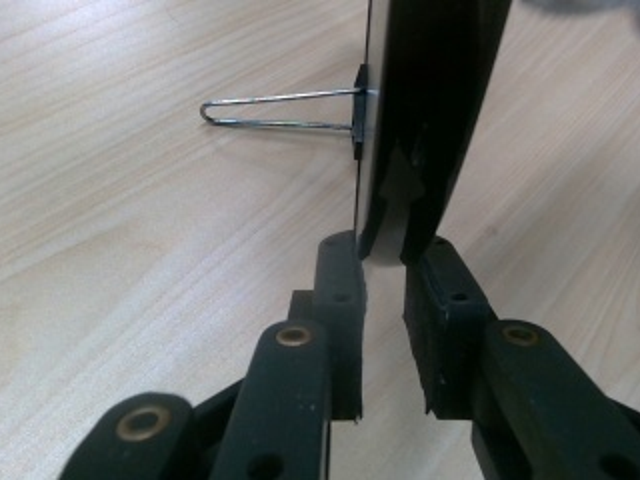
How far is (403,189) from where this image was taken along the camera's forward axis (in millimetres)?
70

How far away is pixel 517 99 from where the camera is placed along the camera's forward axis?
0.247m

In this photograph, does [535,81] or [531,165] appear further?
[535,81]

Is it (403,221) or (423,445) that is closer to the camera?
(403,221)

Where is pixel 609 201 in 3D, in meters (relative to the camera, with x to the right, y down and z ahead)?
(0.157, -0.021, 0.227)

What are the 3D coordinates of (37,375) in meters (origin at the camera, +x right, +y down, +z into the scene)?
(-0.095, 0.046, 0.150)

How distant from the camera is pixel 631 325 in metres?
0.196

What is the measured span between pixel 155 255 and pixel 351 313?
0.119 metres

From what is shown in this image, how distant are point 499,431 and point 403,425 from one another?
10.2cm

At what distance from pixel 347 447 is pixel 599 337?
12.7cm

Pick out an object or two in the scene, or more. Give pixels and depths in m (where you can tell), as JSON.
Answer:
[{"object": "wire clip handle", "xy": [281, 107]}, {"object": "black board", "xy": [431, 109], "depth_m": 0.059}]

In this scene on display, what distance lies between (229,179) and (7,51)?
0.383 ft

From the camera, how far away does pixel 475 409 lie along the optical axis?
0.077m

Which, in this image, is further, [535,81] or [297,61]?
[535,81]

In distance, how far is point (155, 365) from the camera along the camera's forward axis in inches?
6.19

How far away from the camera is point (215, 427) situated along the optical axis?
67mm

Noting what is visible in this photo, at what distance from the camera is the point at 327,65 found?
23.2cm

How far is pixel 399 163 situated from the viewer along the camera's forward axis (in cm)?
6.7
